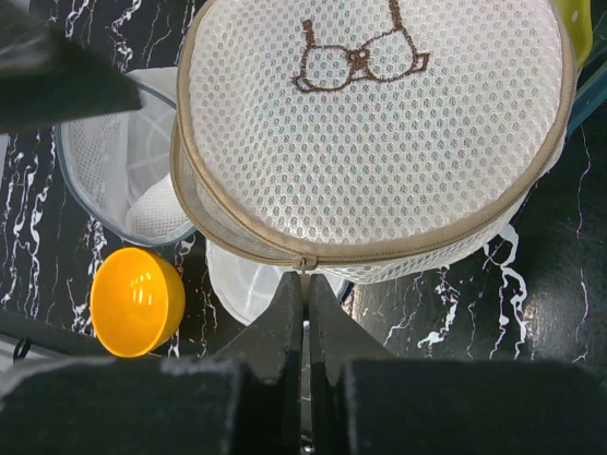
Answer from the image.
In camera coordinates, the surface at (195, 195) has a depth of 18 cm.
Between the surface at (361, 76) and the surface at (76, 408), the one that lies farther from the camera is the surface at (361, 76).
Between the surface at (270, 187) and the surface at (76, 408), the distance is 14 cm.
When the surface at (42, 258) and the surface at (519, 12) are compared by camera distance, the farther is the surface at (42, 258).
Seen from the camera, of the surface at (270, 187) and the surface at (320, 290) the further one is the surface at (270, 187).
